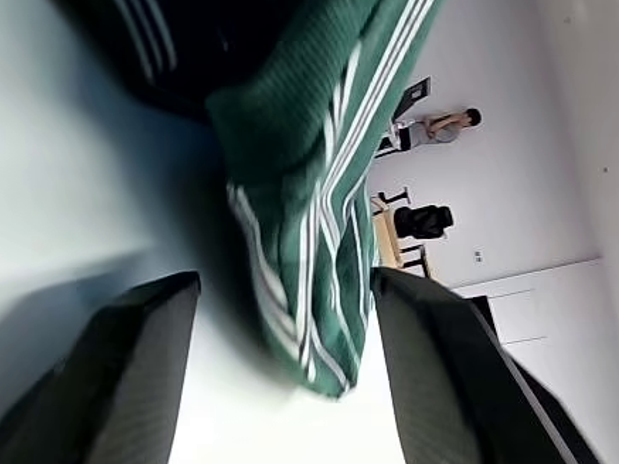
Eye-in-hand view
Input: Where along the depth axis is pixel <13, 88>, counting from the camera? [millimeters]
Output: 92 millimeters
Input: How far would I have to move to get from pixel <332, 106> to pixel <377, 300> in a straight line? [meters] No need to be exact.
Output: 0.04 meters
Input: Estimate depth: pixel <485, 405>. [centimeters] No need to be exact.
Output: 6 centimeters
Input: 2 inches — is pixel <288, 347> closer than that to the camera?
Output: No
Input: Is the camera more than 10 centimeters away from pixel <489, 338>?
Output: No
